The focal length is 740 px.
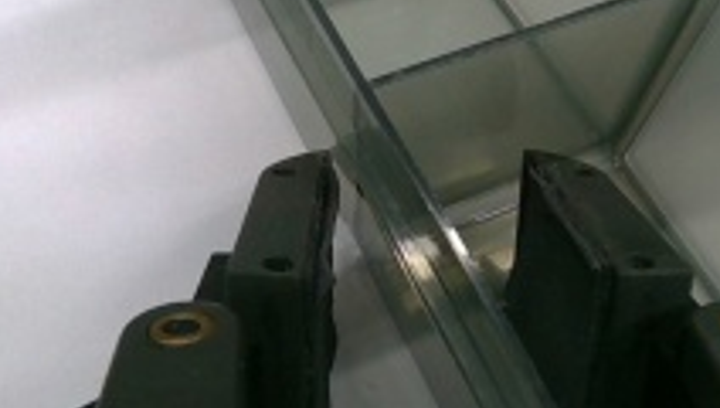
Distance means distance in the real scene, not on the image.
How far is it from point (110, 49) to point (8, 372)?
59 millimetres

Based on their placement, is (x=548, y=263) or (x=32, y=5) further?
(x=32, y=5)

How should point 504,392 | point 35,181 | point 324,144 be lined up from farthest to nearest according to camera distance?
point 35,181 > point 324,144 > point 504,392

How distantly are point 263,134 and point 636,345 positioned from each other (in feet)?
0.248

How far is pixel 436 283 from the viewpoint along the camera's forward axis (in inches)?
2.89

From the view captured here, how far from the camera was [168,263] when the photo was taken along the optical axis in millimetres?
113

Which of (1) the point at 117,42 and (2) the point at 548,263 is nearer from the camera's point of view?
(2) the point at 548,263

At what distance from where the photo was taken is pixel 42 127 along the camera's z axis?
12.5 cm

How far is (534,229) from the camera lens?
0.084m

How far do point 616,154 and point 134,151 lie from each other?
0.080m

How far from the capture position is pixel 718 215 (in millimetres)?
105

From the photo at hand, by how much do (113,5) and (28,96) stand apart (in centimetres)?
2.4

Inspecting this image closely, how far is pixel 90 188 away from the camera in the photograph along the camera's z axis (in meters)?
0.119

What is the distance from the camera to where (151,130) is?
125 mm

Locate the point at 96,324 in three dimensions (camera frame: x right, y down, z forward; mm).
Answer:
(-38, 18, 108)

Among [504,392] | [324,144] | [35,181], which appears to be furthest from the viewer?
[35,181]

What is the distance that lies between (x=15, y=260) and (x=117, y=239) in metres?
0.015

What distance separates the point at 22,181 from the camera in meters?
0.119

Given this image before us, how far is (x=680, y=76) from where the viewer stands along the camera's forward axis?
102mm

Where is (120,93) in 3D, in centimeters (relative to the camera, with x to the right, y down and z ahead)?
(-4.1, -1.9, 12.9)

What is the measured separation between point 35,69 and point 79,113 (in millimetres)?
13

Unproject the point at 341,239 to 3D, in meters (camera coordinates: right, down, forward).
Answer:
(-0.003, 0.006, 0.115)

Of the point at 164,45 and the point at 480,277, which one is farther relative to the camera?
the point at 164,45
